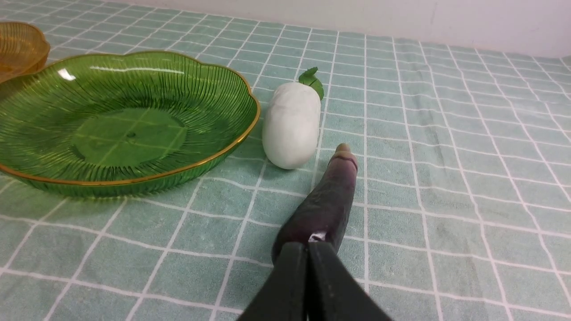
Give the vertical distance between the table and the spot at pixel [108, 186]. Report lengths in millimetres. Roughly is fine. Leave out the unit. 32
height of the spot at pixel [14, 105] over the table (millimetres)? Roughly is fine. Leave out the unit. 25
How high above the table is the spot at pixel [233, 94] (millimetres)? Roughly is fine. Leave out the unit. 24
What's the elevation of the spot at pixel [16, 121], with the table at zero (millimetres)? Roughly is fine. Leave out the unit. 17
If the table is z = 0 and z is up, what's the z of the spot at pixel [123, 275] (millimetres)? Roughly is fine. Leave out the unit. 0
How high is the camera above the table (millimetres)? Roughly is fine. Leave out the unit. 227
